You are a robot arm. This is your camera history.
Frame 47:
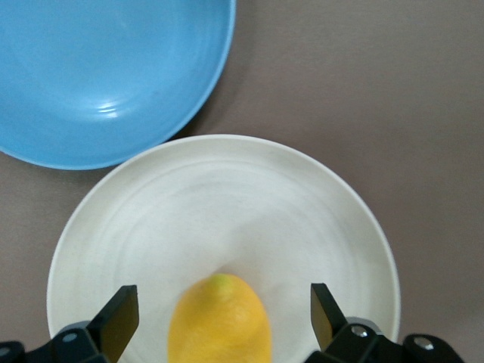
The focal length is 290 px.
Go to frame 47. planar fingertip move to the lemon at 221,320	left by 3 millimetres, then down by 22 millimetres
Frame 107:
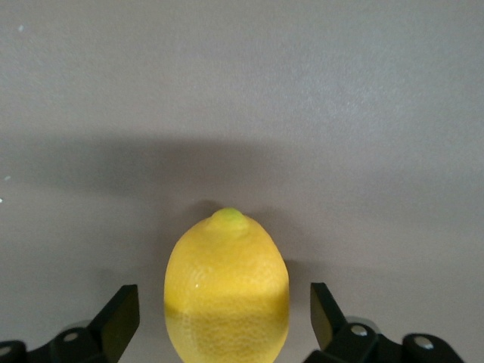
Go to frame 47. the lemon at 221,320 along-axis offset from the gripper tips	6 millimetres
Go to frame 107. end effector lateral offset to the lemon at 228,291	right by 4 millimetres
